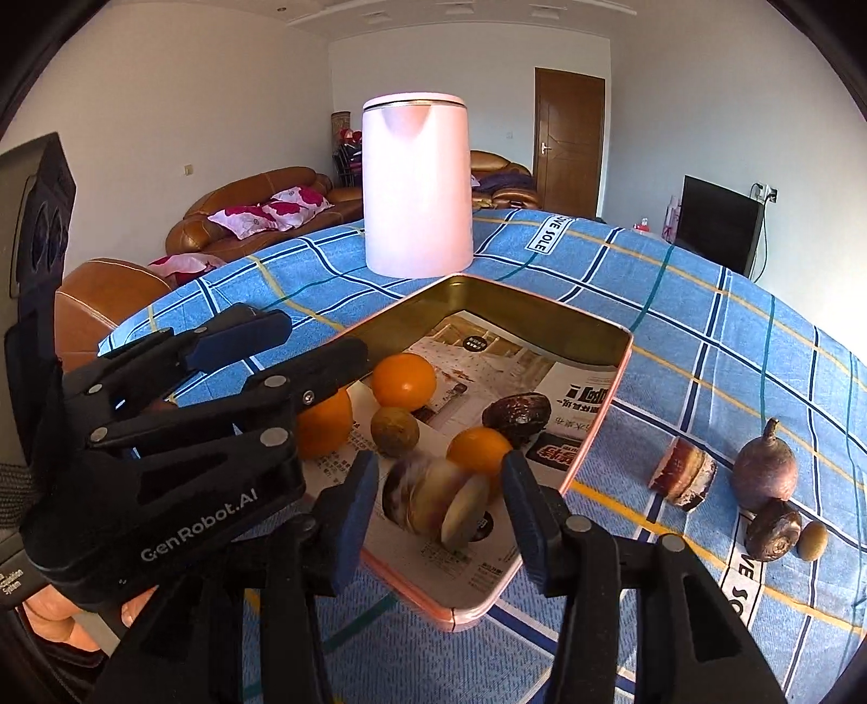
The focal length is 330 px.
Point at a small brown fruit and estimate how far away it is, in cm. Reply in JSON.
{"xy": [394, 431], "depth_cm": 16.7}
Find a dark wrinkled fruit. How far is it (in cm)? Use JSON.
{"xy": [518, 413], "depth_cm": 15.9}
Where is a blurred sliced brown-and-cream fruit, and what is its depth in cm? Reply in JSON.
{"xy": [434, 501], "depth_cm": 11.5}
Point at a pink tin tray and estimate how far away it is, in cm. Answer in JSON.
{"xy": [591, 434], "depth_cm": 12.9}
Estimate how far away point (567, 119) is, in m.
2.962
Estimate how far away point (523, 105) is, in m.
2.945
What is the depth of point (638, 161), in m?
2.286
